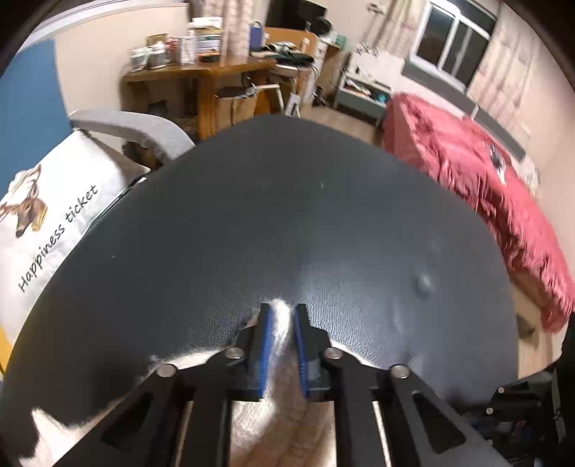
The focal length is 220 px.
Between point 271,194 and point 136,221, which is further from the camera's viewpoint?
point 271,194

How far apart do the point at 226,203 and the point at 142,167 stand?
0.397 meters

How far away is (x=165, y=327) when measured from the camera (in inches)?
5.01

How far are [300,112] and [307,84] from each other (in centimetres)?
36.1

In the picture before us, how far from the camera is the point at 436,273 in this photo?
195mm

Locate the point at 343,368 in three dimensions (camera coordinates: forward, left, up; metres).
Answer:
(0.067, -0.021, -0.041)

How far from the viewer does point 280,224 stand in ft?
0.643

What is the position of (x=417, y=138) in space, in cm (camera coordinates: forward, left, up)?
(72.6, -57.5, 47.8)

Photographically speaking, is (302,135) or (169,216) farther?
(302,135)

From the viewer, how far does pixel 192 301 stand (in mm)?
142

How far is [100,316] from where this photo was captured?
118 mm

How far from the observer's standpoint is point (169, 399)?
1.95 inches

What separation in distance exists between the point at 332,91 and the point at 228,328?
2.671m

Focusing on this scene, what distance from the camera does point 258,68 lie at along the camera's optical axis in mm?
724

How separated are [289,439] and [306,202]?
200 mm

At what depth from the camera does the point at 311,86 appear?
4.993ft

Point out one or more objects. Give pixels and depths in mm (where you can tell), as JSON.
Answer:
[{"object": "cluttered wooden desk", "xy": [201, 75], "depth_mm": 526}, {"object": "white deer-print cushion", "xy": [47, 230]}, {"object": "red cover", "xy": [485, 187]}, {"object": "sweater", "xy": [280, 413], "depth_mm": 93}]

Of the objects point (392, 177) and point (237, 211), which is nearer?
point (237, 211)
